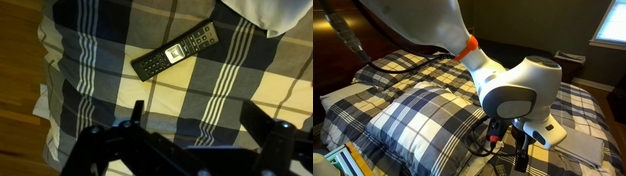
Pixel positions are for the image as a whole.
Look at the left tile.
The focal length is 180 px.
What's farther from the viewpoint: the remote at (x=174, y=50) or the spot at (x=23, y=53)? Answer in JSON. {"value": "spot at (x=23, y=53)"}
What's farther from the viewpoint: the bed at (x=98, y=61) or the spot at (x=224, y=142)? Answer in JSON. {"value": "spot at (x=224, y=142)"}
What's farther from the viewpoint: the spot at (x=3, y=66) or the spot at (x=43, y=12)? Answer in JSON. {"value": "spot at (x=3, y=66)"}
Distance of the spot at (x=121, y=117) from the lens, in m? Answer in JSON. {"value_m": 0.452}
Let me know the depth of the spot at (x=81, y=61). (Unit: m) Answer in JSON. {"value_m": 0.399}
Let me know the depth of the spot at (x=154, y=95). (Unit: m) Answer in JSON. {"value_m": 0.429}
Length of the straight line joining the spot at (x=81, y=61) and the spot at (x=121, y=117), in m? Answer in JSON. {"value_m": 0.163}
